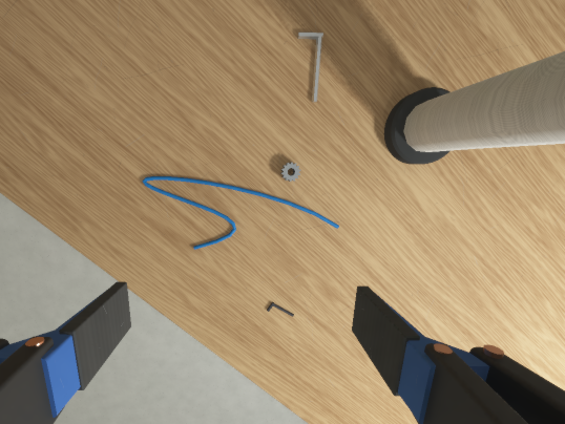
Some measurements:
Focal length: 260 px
How far is the gear at x=293, y=168 from where the picture was taken (centimeters)?
Answer: approx. 36 centimeters
depth from camera for the surface at x=135, y=113
Measure in centimeters.
Answer: approx. 33 centimeters
Estimate, in the real 3D scene, the distance from the surface at x=135, y=113 to the gear at x=293, y=168. Measure in centimeters.
Answer: approx. 22 centimeters
32 centimeters — is the hex key at x=279, y=308 closer than that to the camera?
Answer: no
How far into the scene is the surface at x=83, y=215, counting from the camera (centimeters)?
Answer: approx. 34 centimeters
